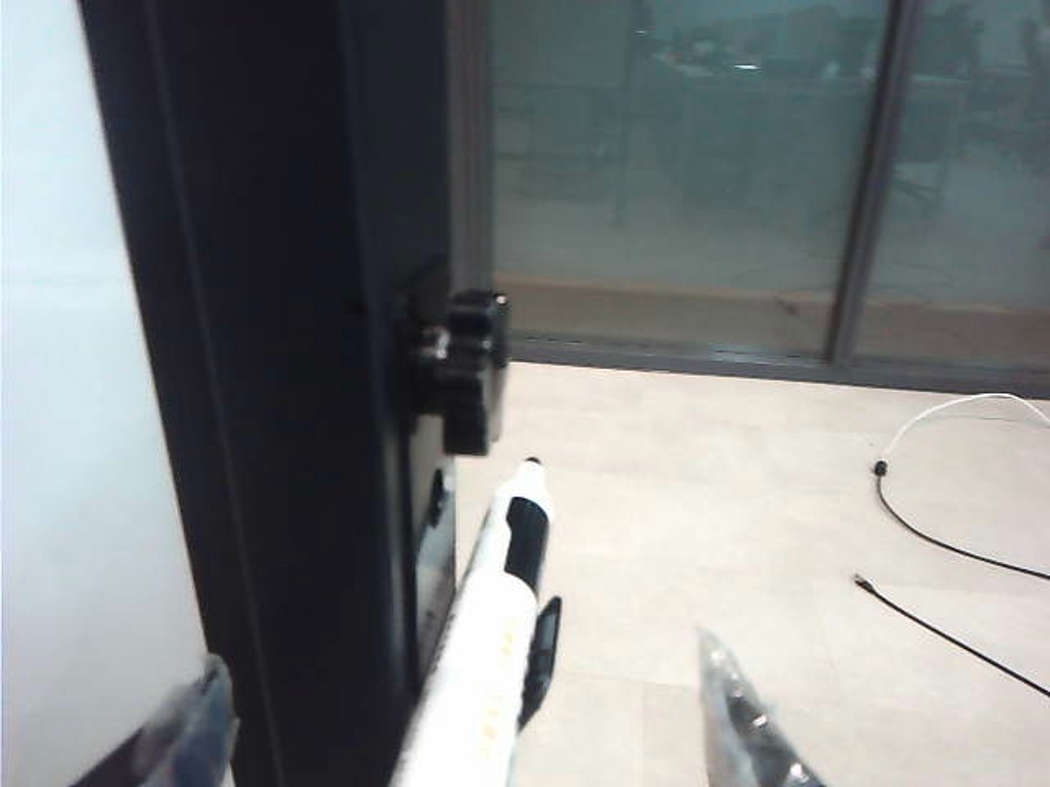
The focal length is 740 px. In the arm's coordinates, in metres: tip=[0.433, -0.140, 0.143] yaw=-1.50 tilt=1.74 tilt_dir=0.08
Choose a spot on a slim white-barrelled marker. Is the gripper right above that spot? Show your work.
Slim white-barrelled marker: pixel (493, 633)
Spot straight below the gripper: (464, 738)
Gap right in the picture ≈ 0.002 m
Gap up in the picture ≈ 0.020 m
Picture right, in the arm's axes = (cos(yaw), sin(yaw)) = (cos(-1.50), sin(-1.50)) = (0.071, -0.997)
Picture up, in the arm's axes = (-sin(yaw), cos(yaw)) = (0.997, 0.071)
Move = gap right × picture right + gap up × picture up = 0.002 × (0.071, -0.997) + 0.020 × (0.997, 0.071) = (0.020, -0.001) m
New position = tip + move = (0.433, -0.140) + (0.020, -0.001) = (0.453, -0.141) m
Length of the move = √(0.020² + (-0.001)²) = 0.02002 m
Lined up (within 0.02 m)? 0.02002 ≥ 0.02, so no
